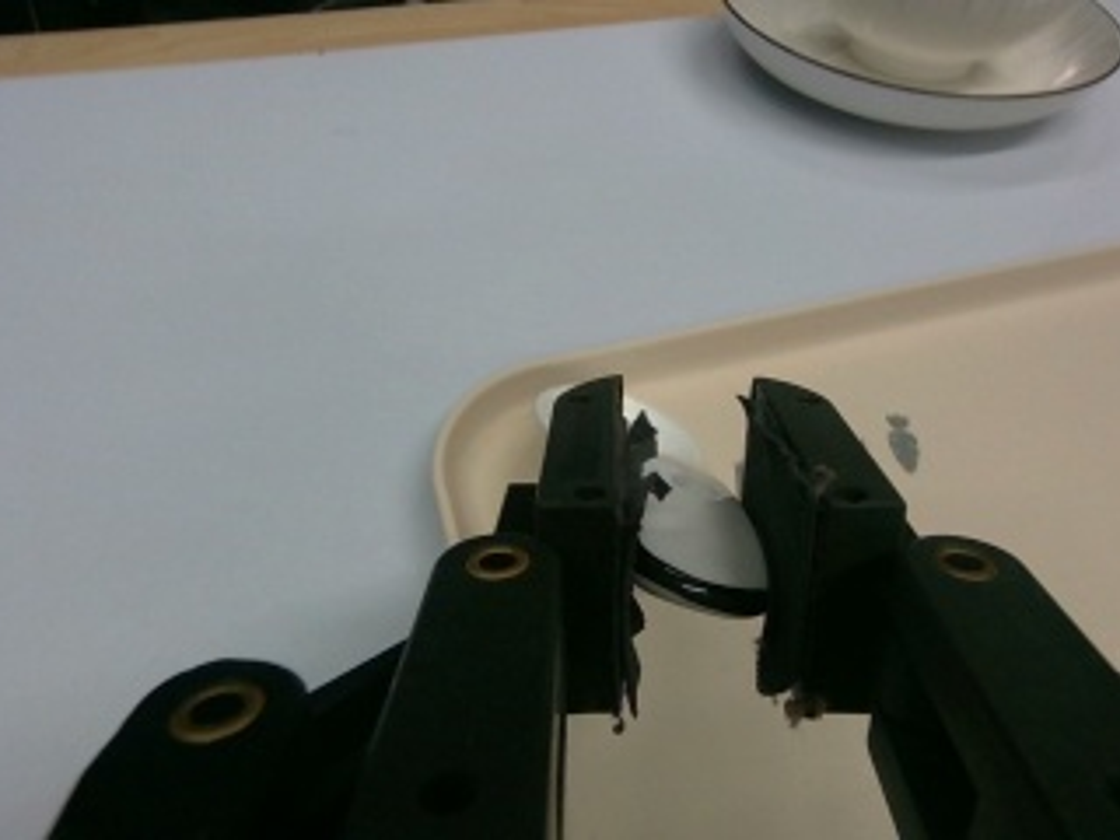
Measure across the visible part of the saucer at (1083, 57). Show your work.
True size ≈ 14.8 cm
Opposite edges: (761, 64), (1118, 64)
Size in pixels = 1118 - 761 = 357 px
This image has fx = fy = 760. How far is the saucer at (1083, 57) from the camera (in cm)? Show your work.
Distance from the camera = focal length × true size / size in pixels = 760 × 14.8 / 357 = 31.5 cm
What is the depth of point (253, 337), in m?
0.228
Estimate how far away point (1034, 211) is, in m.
0.296
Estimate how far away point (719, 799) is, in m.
0.150
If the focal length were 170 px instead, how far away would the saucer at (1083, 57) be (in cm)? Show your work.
Distance from the camera = focal length × true size / size in pixels = 170 × 14.8 / 357 = 7.0 cm
